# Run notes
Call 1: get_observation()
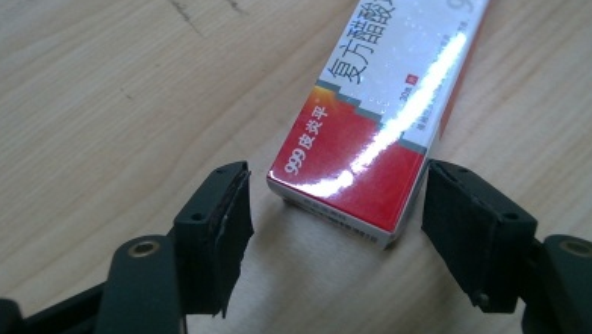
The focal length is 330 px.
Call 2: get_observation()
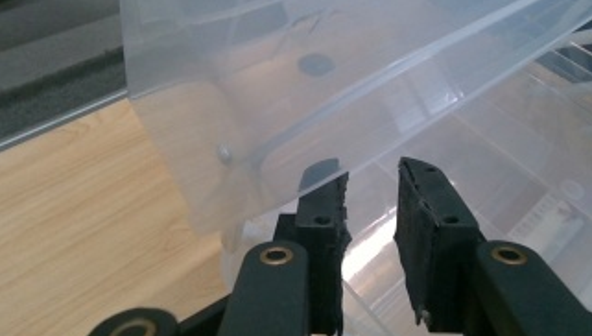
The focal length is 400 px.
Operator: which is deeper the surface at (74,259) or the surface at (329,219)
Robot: the surface at (74,259)
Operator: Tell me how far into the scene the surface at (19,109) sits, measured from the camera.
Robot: 123.8cm
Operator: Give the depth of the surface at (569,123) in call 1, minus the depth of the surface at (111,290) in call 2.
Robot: -20.3cm
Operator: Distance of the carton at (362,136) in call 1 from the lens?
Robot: 10.4cm
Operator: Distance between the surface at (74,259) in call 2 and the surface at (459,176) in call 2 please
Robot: 34.8cm
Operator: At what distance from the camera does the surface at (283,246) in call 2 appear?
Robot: 7.5cm
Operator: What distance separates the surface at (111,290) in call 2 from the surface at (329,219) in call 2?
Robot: 28.4cm
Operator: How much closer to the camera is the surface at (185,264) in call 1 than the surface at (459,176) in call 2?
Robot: 31.6cm
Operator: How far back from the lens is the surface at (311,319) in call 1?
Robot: 10.2cm
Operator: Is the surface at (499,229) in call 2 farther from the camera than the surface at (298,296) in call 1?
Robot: yes
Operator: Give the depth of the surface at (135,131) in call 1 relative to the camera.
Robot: 13.7cm
